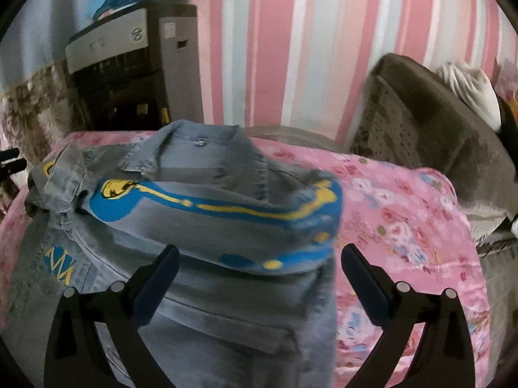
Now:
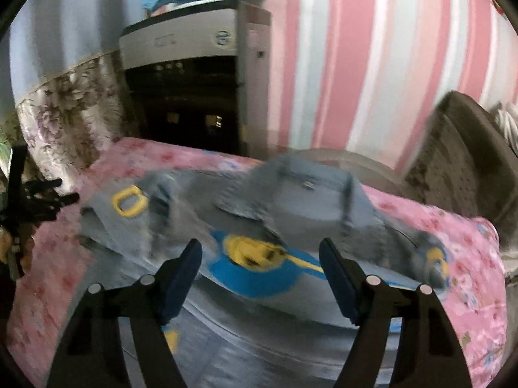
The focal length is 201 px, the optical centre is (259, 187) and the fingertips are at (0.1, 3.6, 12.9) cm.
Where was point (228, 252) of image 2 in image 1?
[103, 190]
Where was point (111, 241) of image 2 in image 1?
[41, 199]
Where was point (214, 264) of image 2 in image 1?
[92, 199]
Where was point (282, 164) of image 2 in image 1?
[174, 129]
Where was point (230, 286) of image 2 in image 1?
[98, 214]
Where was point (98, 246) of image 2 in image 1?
[37, 210]
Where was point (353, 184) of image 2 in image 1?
[234, 134]
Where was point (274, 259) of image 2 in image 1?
[127, 189]
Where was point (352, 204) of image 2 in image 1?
[229, 150]
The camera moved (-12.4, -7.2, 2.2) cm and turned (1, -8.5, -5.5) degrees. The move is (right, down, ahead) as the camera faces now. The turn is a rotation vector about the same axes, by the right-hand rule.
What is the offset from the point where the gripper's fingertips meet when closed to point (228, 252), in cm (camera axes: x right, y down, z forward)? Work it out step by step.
Match in image 1: (103, 190)
Lens distortion: too large to triangulate
Depth by eye ≈ 17.8 cm
Right of the camera ≈ -2.9 cm
Down from the camera ≈ 6.0 cm
From the fingertips = (right, down, depth) - fingertips = (-2.9, 6.0, 17.8) - (0.1, 3.6, 12.9) = (-3.0, 2.4, 4.9) cm
Would closing now pinch that exact spot? no
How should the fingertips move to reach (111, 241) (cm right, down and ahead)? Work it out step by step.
Match in image 1: (41, 199)
Lens distortion: too large to triangulate
Depth by eye ≈ 18.0 cm
Right of the camera ≈ -17.2 cm
Down from the camera ≈ 6.3 cm
From the fingertips = (right, down, depth) - fingertips = (-17.2, 6.3, 18.0) - (0.1, 3.6, 12.9) = (-17.3, 2.7, 5.1) cm
Would closing now pinch that exact spot? no
